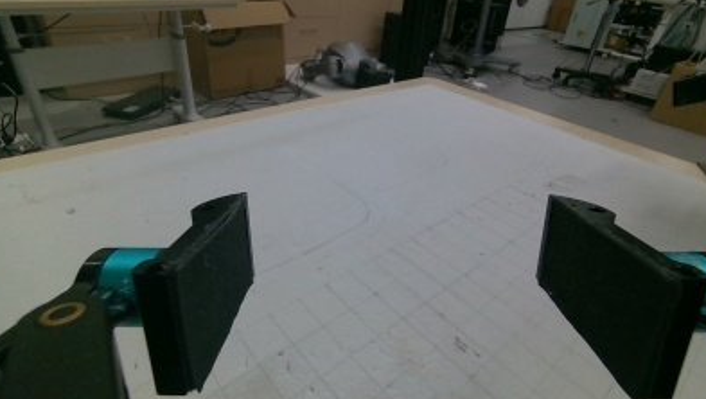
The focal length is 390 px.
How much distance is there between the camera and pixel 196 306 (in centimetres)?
7.0

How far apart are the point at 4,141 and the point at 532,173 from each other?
2.091m

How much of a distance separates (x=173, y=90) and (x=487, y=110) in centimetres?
211.1

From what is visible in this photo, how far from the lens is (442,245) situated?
11.06 inches

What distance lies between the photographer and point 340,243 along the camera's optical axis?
0.900 ft

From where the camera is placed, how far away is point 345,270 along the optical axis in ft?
0.828

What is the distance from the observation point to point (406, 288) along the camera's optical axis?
0.792 feet

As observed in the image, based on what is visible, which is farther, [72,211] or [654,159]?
[654,159]

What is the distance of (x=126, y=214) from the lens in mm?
286

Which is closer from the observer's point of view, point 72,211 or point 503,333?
point 503,333

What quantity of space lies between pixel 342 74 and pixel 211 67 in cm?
79.2

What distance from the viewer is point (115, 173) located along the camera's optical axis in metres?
0.334

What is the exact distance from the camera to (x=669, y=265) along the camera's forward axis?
0.210 ft

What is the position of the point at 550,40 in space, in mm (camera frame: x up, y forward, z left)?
(1920, 4628, -2388)

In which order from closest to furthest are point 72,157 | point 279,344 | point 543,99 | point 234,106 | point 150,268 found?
point 150,268, point 279,344, point 72,157, point 234,106, point 543,99

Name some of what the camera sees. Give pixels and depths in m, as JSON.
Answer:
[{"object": "white gridded mat", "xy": [408, 252], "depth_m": 0.272}]

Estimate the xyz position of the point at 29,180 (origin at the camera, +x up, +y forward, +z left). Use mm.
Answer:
(15, 316, 263)

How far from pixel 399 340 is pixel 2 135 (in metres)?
2.151
